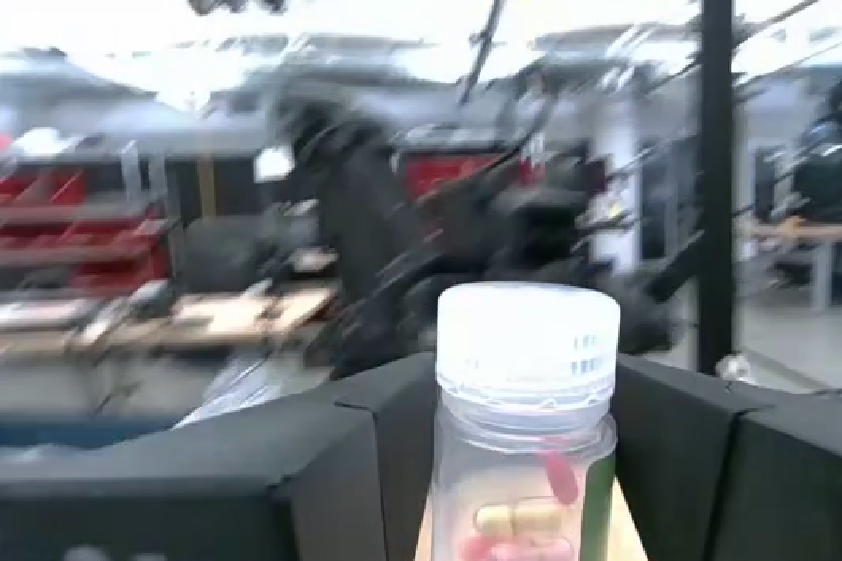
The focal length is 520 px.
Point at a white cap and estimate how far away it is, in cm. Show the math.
Location: (526, 334)
Edges: (437, 348), (615, 348)
Size in pixels = 615 - 437 = 178 px
Real size ≈ 3.1 cm
Depth = focal length · real size / size in pixels = 520 · 3.1 / 178 = 9.1 cm
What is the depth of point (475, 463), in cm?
8.9
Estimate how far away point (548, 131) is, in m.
3.822
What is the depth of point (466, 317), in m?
0.088
